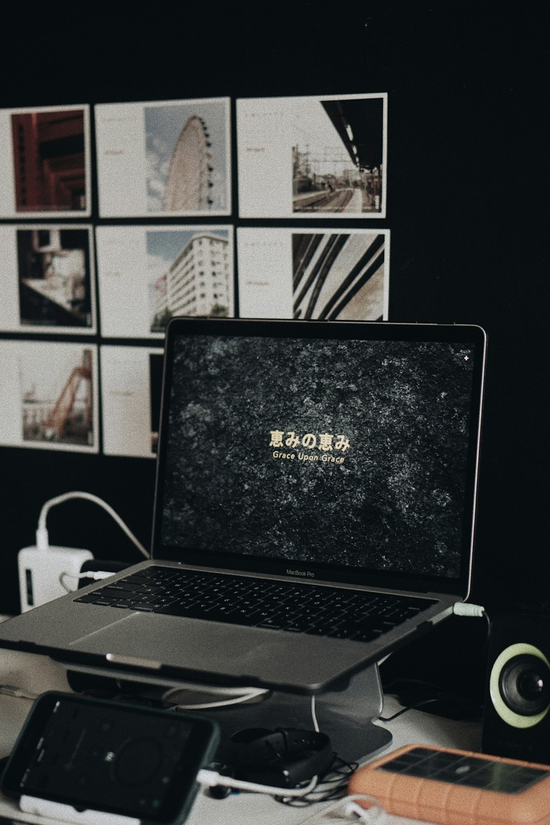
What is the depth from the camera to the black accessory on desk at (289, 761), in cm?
103.0
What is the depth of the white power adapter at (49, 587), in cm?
149.4
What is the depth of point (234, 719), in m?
1.160
